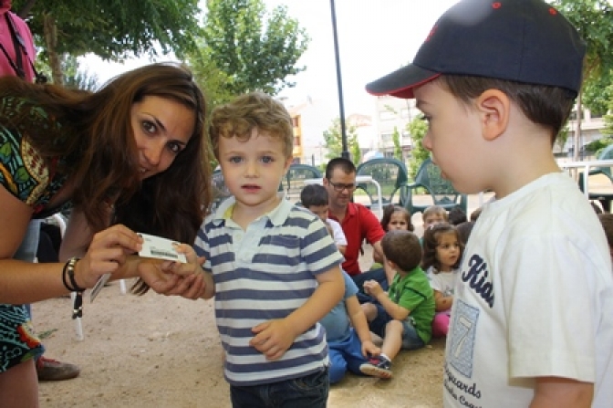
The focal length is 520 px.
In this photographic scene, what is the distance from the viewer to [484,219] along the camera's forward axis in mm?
996

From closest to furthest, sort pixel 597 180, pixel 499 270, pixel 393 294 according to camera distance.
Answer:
1. pixel 499 270
2. pixel 393 294
3. pixel 597 180

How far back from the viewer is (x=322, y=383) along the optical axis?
1.59 meters

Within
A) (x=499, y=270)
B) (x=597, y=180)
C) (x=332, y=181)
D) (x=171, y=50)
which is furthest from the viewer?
(x=597, y=180)

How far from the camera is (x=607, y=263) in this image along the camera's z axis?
84 centimetres

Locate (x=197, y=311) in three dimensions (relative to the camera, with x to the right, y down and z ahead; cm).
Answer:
(-91, 90, 430)

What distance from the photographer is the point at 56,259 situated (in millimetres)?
4484

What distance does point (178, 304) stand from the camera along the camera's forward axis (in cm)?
454

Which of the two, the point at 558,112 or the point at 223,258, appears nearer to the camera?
the point at 558,112

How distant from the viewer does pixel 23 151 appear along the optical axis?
1.44 meters

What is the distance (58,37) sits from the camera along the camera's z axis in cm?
833

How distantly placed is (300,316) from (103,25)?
666 centimetres

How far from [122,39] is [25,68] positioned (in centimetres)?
498

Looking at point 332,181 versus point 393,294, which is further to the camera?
point 332,181

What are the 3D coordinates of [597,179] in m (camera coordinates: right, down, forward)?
(8.37, -0.71, 14.91)

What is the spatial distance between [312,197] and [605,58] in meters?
8.93

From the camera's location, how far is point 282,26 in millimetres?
15656

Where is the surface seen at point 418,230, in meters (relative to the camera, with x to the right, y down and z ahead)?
(1.60, 0.38, 7.42)

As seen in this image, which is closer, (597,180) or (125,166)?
(125,166)

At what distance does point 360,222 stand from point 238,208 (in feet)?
8.41

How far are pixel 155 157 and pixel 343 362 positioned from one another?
1702 millimetres

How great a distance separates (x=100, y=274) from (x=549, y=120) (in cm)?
115

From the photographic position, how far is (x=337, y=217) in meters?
4.11
